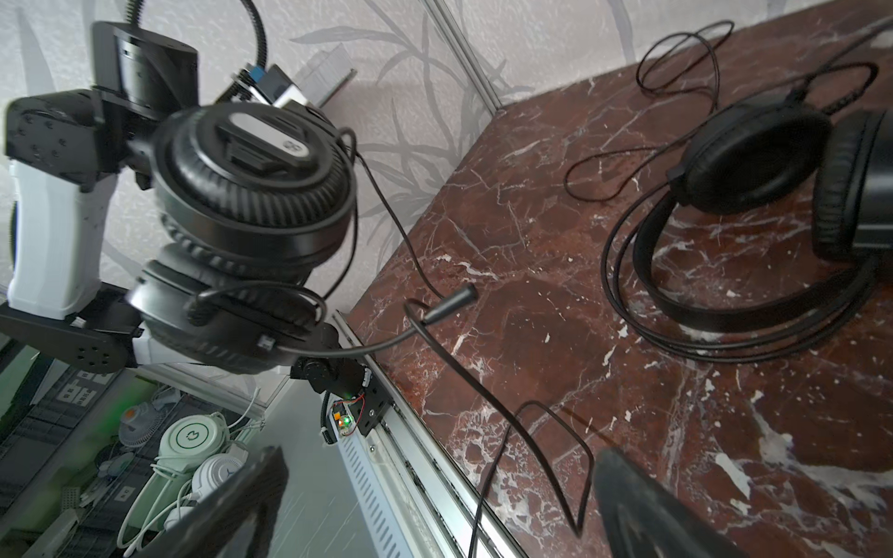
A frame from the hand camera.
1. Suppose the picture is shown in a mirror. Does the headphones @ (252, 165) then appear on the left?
no
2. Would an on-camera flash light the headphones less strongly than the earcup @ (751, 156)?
no
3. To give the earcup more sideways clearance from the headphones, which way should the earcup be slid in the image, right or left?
right
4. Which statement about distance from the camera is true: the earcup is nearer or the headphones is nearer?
the headphones is nearer
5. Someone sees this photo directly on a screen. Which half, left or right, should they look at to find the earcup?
right
